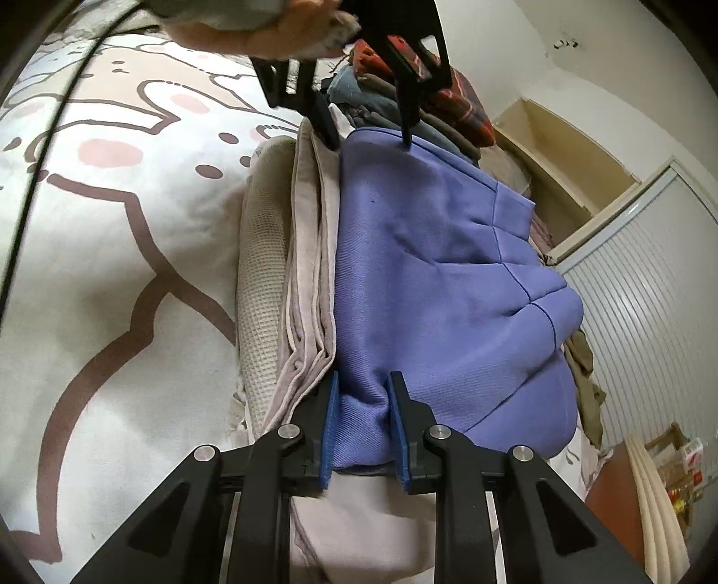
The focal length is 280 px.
What distance separates the shelf at (557, 157) from the camera? I'd estimate 107.0 cm.
How far away does the surface at (288, 369) sit from the point where this was shot? The camera is 10.2 cm from the surface at (288, 369).
